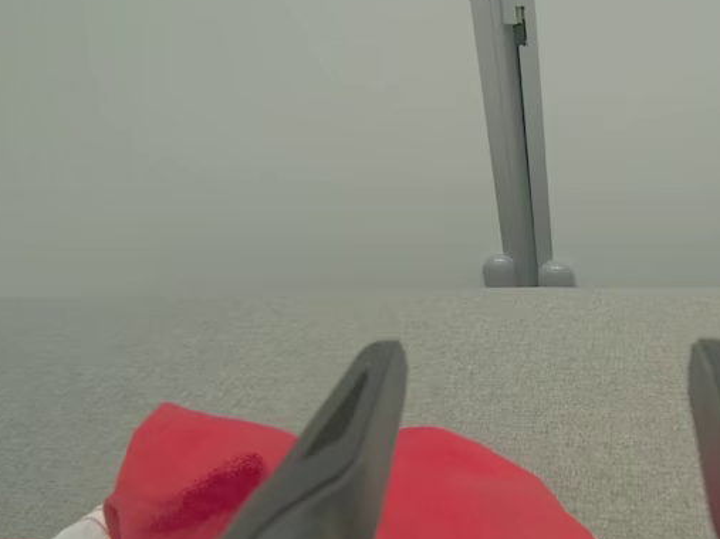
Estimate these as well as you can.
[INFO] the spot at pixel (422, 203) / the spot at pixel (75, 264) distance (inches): 19
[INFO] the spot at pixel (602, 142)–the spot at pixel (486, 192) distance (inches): 6
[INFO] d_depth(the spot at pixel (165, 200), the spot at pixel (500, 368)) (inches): 21
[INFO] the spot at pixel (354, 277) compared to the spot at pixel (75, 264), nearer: spot at pixel (354, 277)
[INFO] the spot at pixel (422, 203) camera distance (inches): 31
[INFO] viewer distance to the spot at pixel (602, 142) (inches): 26
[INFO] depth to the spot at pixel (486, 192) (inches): 30
